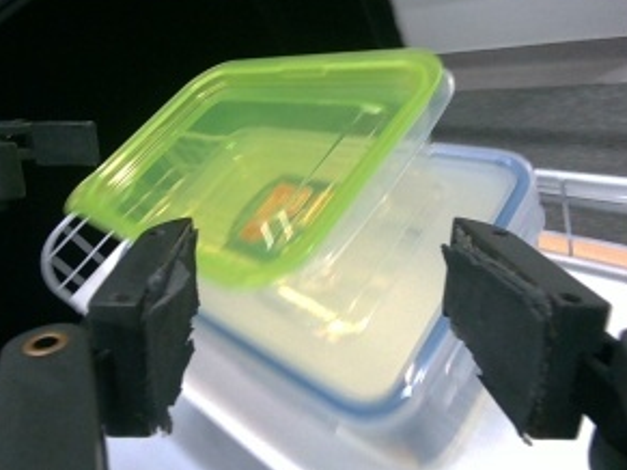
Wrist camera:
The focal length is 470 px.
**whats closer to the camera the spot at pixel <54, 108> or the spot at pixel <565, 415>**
Should be the spot at pixel <565, 415>.

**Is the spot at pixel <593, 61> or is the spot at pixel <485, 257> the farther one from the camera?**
The spot at pixel <593, 61> is further away.

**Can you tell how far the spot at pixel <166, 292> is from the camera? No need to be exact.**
Estimated at 8 centimeters.

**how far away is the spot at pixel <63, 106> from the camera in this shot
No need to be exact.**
It's about 112 centimeters away.

